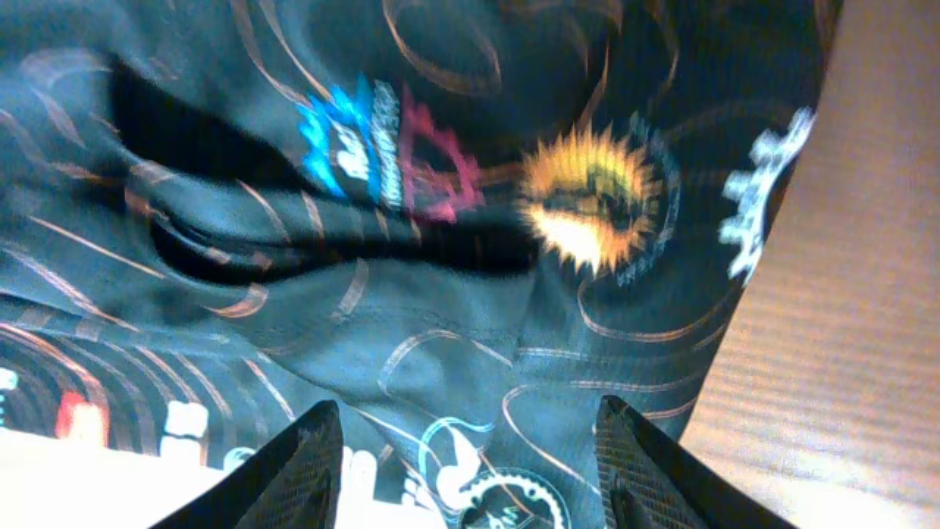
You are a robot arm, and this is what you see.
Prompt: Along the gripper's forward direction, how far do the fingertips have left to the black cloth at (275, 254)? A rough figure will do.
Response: About 2 in, forward only.

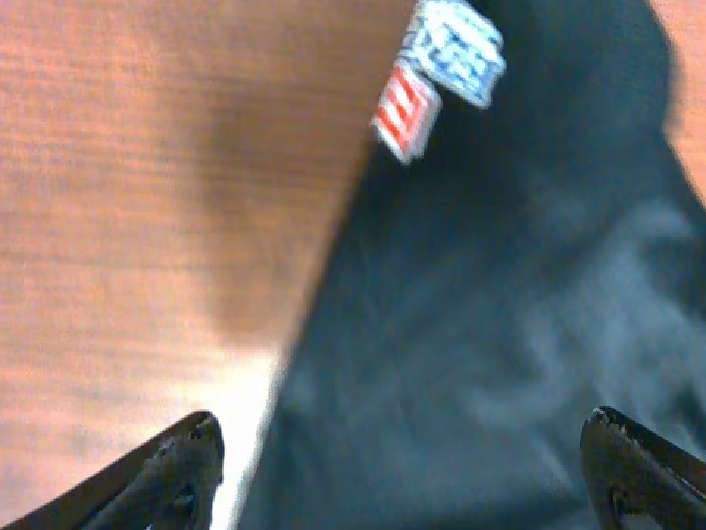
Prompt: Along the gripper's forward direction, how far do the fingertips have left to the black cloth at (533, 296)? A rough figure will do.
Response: About 3 in, forward only.

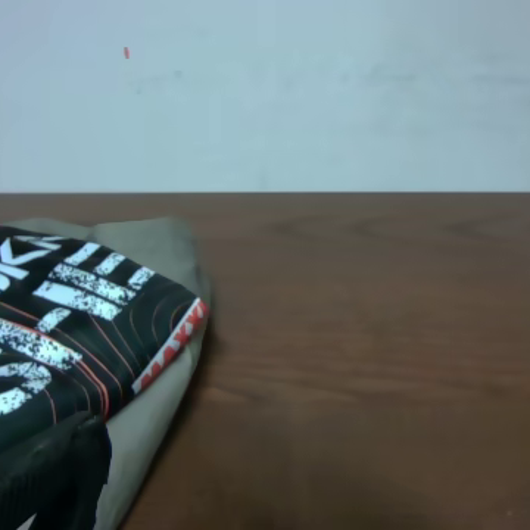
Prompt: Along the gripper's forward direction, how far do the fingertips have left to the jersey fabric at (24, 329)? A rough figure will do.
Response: About 6 in, forward only.

